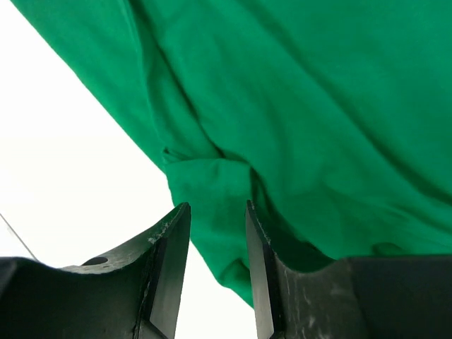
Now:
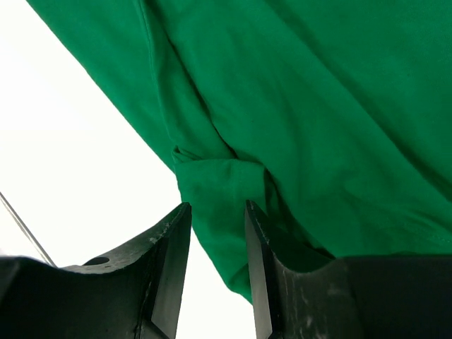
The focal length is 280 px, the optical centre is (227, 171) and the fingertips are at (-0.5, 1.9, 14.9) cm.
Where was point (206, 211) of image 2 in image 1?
[196, 208]
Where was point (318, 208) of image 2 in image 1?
[302, 204]
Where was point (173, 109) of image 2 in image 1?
[162, 112]
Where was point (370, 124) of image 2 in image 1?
[347, 123]
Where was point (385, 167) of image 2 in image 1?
[362, 162]
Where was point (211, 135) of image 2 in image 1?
[199, 136]
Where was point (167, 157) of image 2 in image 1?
[156, 157]
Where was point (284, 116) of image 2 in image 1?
[267, 116]
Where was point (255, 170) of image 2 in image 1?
[242, 169]
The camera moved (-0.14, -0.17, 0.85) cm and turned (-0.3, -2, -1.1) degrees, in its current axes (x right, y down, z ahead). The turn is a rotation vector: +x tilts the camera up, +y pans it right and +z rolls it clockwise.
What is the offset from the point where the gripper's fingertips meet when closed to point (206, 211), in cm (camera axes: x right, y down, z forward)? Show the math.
In image 1: (196, 208)
Lens distortion: small
Without the rotation = (196, 208) rotated by (0.3, 2, 1.1) degrees = (205, 206)
Parallax in y = 206 - 211 = -5 px, too small to triangulate
Depth: about 18.3 cm
Right of the camera = (x - centre x) * depth / focal length = (206 - 227) * 18.3 / 280 = -1.4 cm
Down from the camera = (y - centre y) * depth / focal length = (211 - 171) * 18.3 / 280 = 2.6 cm
From the fingertips = (right, down, depth) - fingertips = (-1.4, 2.6, 18.3) - (-0.5, 1.9, 14.9) = (-0.9, 0.7, 3.4) cm
Between the fingers? no
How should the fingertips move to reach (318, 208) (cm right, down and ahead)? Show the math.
In image 1: (302, 204)
Lens distortion: small
Without the rotation = (302, 204) rotated by (0.3, 2, 1.1) degrees = (312, 204)
Parallax in x = 312 - 318 = -6 px, too small to triangulate
Depth: about 17.4 cm
Right of the camera = (x - centre x) * depth / focal length = (318 - 227) * 17.4 / 280 = 5.7 cm
Down from the camera = (y - centre y) * depth / focal length = (208 - 171) * 17.4 / 280 = 2.3 cm
From the fingertips = (right, down, depth) - fingertips = (5.7, 2.3, 17.4) - (-0.5, 1.9, 14.9) = (6.2, 0.4, 2.5) cm
Between the fingers? no
